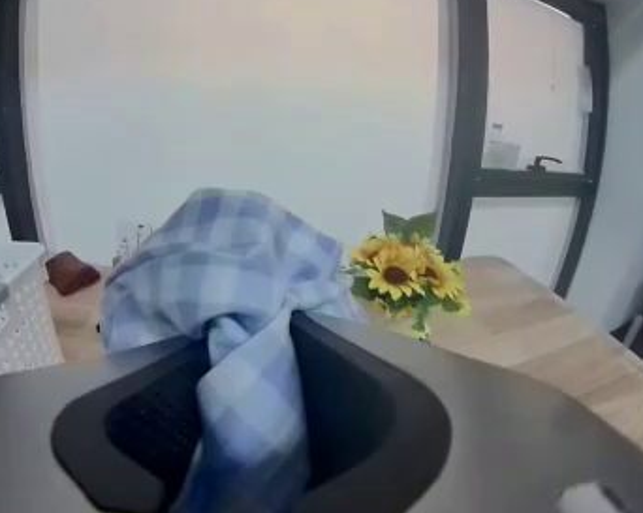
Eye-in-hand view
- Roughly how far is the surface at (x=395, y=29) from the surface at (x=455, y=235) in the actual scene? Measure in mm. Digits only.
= 764
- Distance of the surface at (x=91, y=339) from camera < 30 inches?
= yes
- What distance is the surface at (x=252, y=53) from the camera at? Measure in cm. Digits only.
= 70.6
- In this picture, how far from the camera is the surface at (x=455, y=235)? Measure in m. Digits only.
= 1.068
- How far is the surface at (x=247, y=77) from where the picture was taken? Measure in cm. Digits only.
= 73.8
